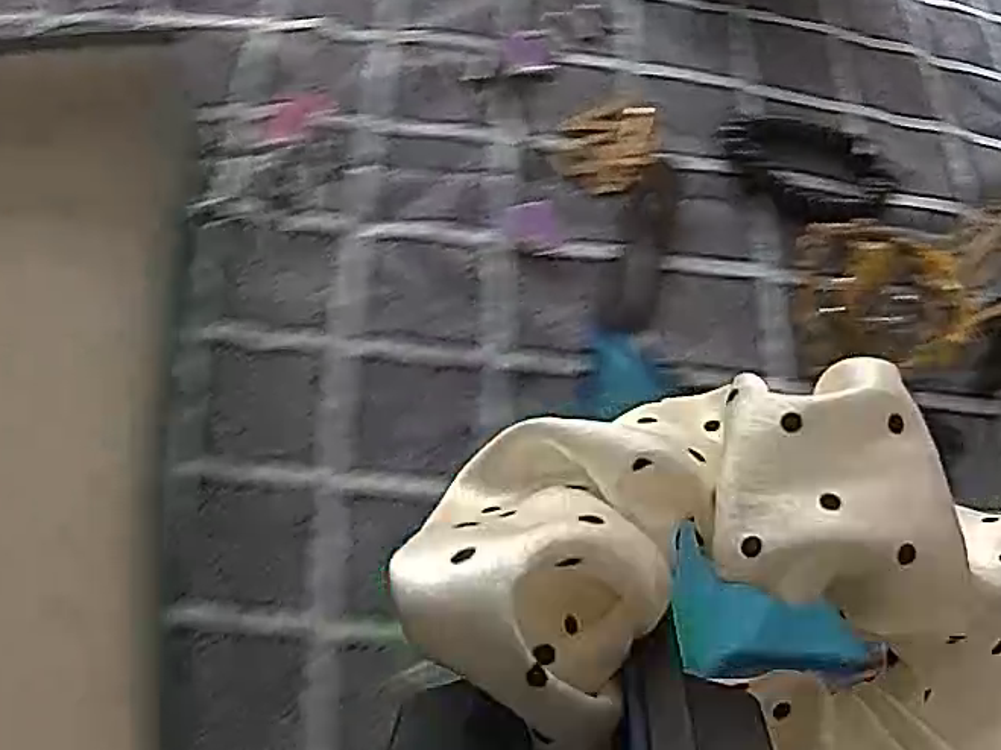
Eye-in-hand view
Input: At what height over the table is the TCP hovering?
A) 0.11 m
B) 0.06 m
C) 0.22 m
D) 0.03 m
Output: A
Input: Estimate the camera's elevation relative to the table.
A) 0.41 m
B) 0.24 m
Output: B
